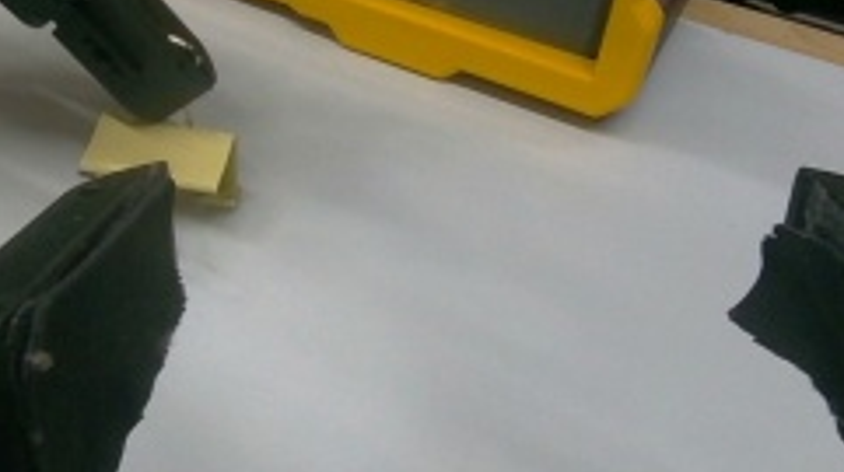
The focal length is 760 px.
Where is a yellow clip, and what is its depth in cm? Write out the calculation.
Position in the image: (127, 145)
Edges: (94, 138), (237, 171)
Size in pixels = sqrt((237 - 94)^2 + (171 - 138)^2) = 147 px
Real size ≈ 4.4 cm
Distance from the camera = focal length * real size / size in pixels = 760 * 4.4 / 147 = 22.7 cm
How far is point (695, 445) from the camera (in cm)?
19.1
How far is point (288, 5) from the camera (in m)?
0.34
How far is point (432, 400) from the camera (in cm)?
19.4
